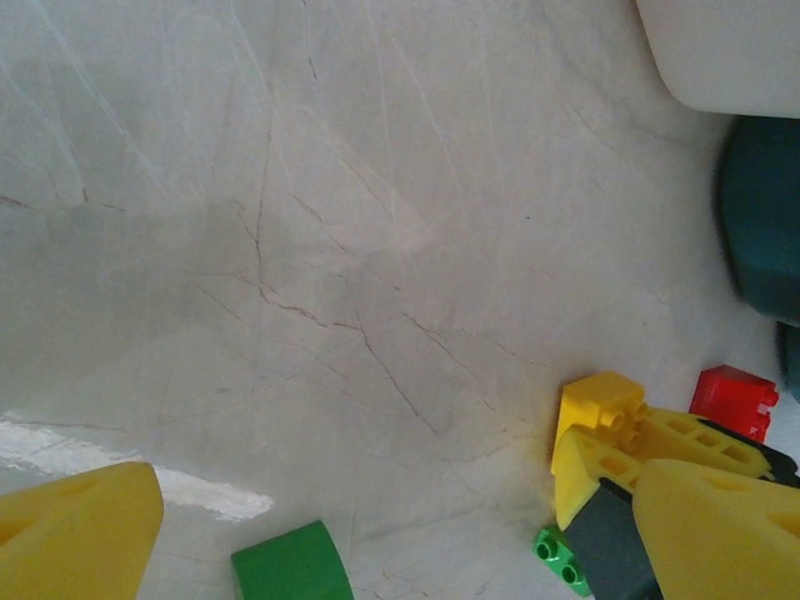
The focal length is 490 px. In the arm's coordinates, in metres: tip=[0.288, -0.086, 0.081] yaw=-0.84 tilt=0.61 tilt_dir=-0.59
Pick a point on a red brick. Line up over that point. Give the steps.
Red brick: pixel (734, 401)
Where the gripper would land: (272, 367)
Error right in the picture ~ 0.267 m
Error up in the picture ~ -0.085 m
Picture right, in the arm's axes = (cos(yaw), sin(yaw)) = (cos(-0.84), sin(-0.84)) = (0.667, -0.745)
Picture up, in the arm's axes = (-sin(yaw), cos(yaw)) = (0.745, 0.667)
Move = error right * picture right + error up * picture up = 0.267 * (0.667, -0.745) + (-0.085) * (0.745, 0.667) = (0.115, -0.256) m
New position = tip + move = (0.288, -0.086) + (0.115, -0.256) = (0.403, -0.342) m
Distance to move = sqrt(0.115**2 + (-0.256)**2) = 0.281 m
Lined up to begin with (within 0.02 m)? 0.281 >= 0.02, so no
